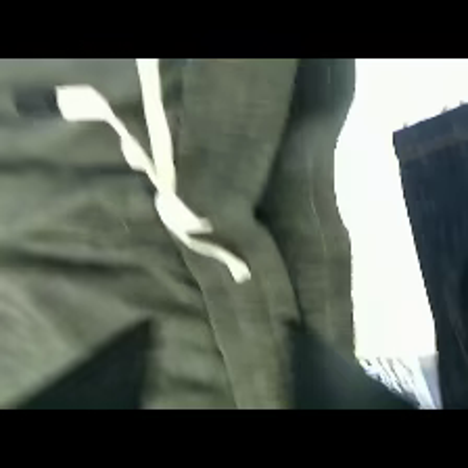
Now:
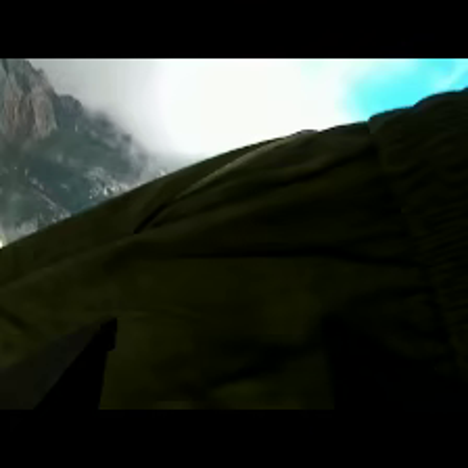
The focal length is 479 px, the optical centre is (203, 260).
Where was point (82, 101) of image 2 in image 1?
out of view
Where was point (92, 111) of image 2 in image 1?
out of view
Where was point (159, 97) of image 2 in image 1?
out of view
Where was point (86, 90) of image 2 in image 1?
out of view
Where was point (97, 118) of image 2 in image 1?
out of view
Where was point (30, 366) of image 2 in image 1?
on the gripper
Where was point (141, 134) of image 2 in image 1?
out of view
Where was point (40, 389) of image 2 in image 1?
on the gripper
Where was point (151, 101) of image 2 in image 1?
out of view
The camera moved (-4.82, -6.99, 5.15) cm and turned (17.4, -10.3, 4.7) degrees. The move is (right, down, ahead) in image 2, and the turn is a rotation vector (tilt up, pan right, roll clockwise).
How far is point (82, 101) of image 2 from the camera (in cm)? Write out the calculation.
Same point in image 1: out of view, so can't triangulate
Depth ≈ 37.4 cm
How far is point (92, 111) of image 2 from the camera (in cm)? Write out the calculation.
Same point in image 1: out of view, so can't triangulate
Depth ≈ 37.1 cm
